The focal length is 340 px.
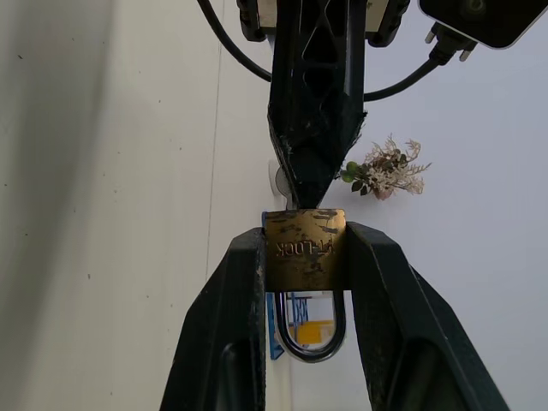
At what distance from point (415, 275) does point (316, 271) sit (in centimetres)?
2.9

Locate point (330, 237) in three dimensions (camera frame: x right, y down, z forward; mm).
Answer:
(17, 9, 96)

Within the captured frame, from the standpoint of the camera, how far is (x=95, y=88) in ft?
0.739

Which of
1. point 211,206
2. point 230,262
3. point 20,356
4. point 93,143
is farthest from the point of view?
point 211,206

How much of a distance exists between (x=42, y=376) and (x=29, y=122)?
5.03 inches

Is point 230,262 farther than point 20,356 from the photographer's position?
No

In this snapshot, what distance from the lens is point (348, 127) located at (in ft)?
0.329

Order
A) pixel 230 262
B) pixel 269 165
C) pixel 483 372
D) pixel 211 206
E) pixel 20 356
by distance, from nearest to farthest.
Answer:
pixel 483 372, pixel 230 262, pixel 20 356, pixel 211 206, pixel 269 165

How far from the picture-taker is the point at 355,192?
77.6cm

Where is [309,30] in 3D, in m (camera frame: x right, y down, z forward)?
(0.012, -0.052, 0.100)

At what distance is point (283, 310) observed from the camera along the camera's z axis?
0.101 m

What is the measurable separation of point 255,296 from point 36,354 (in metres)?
0.154

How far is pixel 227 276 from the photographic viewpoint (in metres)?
0.073

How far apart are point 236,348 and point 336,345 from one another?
49mm

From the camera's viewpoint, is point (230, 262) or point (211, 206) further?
point (211, 206)

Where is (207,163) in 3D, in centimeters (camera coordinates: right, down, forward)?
(-7.1, -4.8, 39.0)

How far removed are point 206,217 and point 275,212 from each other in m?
0.282

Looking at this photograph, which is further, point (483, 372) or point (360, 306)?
point (360, 306)

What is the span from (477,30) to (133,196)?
225 millimetres

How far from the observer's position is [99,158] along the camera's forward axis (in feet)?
0.721

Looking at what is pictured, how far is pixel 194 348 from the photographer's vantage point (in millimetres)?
61

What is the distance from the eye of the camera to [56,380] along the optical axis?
6.64 inches

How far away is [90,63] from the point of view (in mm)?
224
